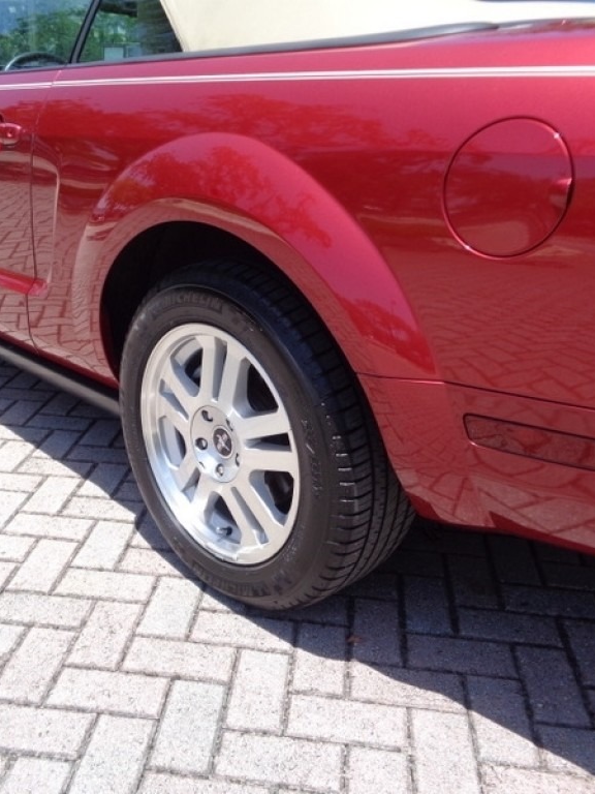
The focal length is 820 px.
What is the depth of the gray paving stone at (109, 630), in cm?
212.1
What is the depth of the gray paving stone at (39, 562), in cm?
240.4
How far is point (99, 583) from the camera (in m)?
2.33
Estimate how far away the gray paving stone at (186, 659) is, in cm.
204.3
